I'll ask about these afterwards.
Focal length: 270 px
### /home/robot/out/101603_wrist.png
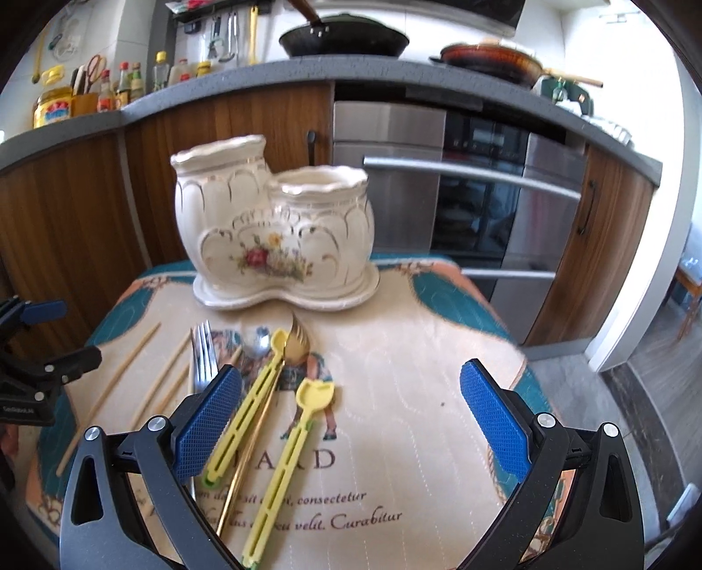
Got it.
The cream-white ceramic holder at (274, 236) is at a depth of 0.19 m.
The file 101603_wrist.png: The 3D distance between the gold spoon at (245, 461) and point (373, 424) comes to 0.08 m.
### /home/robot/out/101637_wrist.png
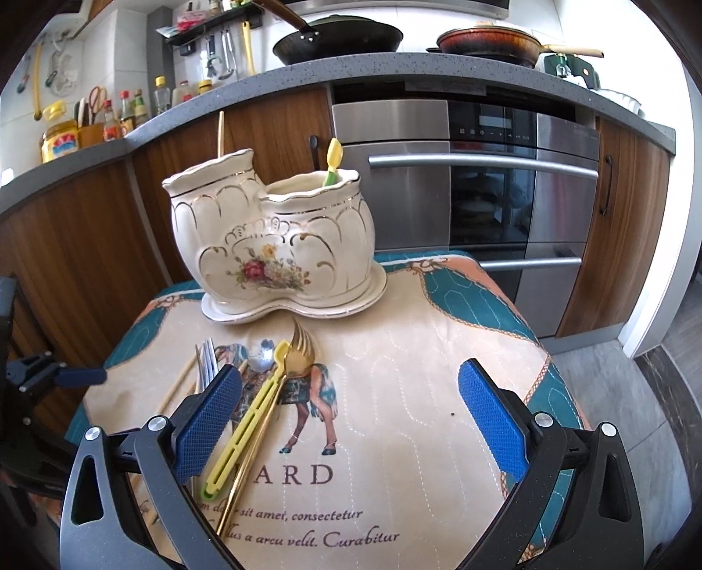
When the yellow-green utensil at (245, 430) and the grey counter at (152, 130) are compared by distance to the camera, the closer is the yellow-green utensil.
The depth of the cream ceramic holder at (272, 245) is 0.19 m.
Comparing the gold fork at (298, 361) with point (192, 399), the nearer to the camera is point (192, 399).
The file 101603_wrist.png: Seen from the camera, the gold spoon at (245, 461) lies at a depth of 0.12 m.
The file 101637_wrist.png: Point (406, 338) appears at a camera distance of 0.20 m.
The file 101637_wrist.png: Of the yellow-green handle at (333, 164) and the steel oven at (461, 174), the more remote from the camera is the steel oven.
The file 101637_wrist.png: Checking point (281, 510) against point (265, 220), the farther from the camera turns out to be point (265, 220).
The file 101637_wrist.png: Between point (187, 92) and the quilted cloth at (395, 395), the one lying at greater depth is point (187, 92).
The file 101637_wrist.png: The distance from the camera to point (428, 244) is 0.51 m.
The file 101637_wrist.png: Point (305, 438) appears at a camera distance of 0.14 m.
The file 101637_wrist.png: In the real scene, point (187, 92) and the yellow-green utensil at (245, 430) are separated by 1.10 m, point to point.
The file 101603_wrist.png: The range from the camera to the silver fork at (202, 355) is 0.19 m.
